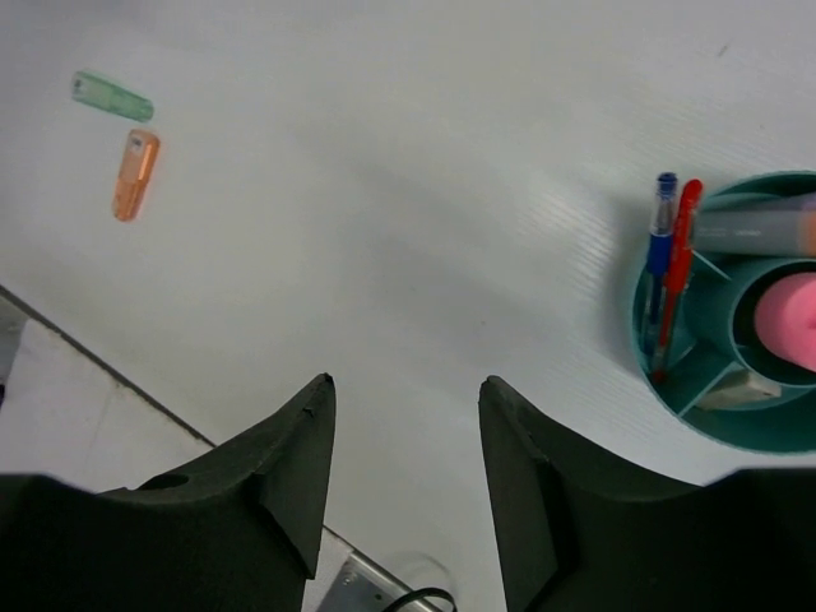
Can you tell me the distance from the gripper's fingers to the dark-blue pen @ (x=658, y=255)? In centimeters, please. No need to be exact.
roughly 18cm
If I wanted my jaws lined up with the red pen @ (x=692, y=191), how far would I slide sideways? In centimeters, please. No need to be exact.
right: 13cm
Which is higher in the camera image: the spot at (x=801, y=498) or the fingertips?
the fingertips
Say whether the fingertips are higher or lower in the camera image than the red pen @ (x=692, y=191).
lower
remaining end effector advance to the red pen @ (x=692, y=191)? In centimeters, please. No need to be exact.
roughly 12cm
